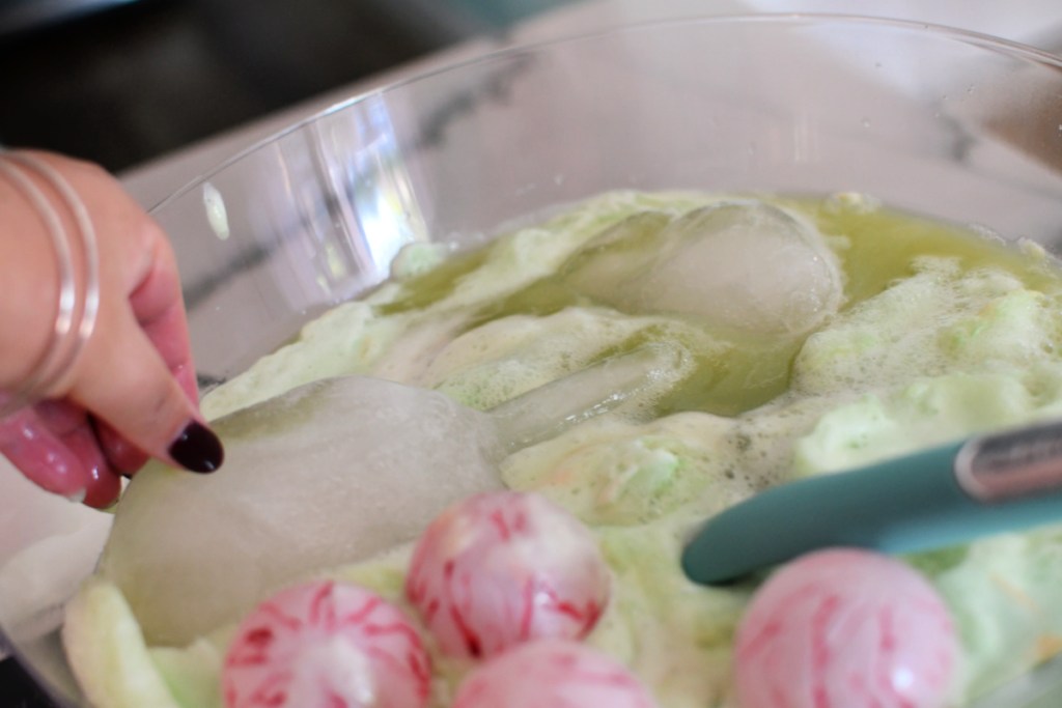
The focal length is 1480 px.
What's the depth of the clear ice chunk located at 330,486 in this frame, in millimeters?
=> Approximately 363mm.
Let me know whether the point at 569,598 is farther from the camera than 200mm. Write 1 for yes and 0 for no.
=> 1
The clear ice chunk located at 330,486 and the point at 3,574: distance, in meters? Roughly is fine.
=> Around 0.08m.
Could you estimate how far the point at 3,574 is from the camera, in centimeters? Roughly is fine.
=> It's roughly 37cm from the lens.
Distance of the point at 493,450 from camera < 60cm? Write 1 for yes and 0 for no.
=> 1
